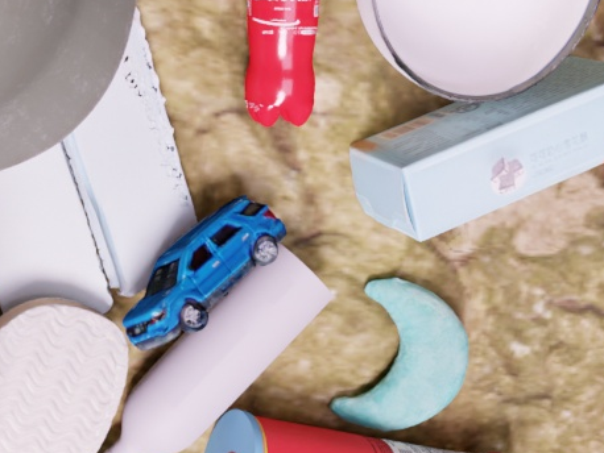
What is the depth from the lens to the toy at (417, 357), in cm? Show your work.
Edge pixels: (423, 286), (380, 431)
Physical size across the line of sight ~ 10.2 cm
Size in pixels = sqrt((423 - 380)**2 + (431 - 286)**2) = 151 px
Focal length ~ 1210 px
Depth = focal length * physical size / size in pixels = 1210 * 10.2 / 151 = 81.7 cm
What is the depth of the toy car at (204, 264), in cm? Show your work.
Edge pixels: (131, 343), (271, 209)
Physical size across the line of sight ~ 11.4 cm
Size in pixels = sqrt((271 - 131)**2 + (343 - 209)**2) = 194 px
Depth = focal length * physical size / size in pixels = 1210 * 11.4 / 194 = 71.1 cm
